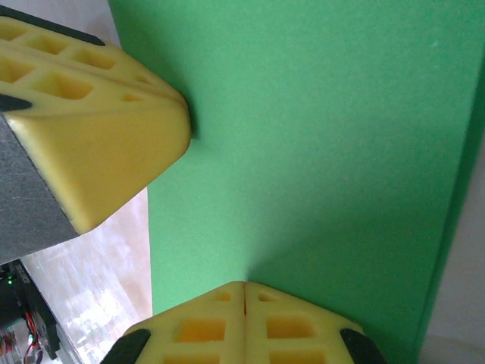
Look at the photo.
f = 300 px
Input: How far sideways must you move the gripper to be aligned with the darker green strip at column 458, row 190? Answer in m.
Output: That's 0.036 metres to the right.
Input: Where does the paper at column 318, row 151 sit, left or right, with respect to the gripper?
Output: Right, as far as I can tell.
